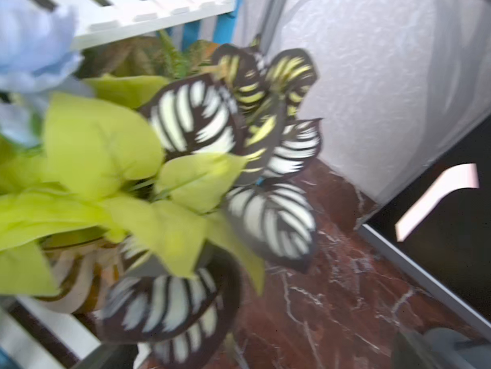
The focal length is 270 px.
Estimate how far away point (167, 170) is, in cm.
13.8
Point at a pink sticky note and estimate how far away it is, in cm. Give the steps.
Position in the image: (459, 177)
Edges: (394, 226), (476, 168)
Apparent size = sqrt((476 - 394)**2 + (226 - 168)**2) = 100 px
Actual size ~ 8.0 cm
Depth = focal length * actual size / apparent size = 270 * 8.0 / 100 = 21.6 cm
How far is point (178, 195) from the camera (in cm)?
13.8
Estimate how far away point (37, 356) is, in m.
0.263
